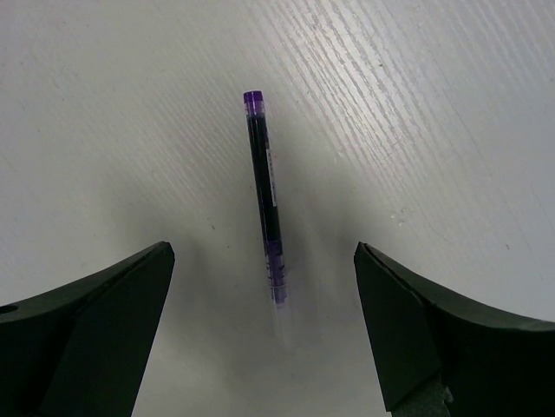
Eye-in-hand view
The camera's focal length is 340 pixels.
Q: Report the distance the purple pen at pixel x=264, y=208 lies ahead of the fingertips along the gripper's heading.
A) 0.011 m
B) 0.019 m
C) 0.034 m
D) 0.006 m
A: C
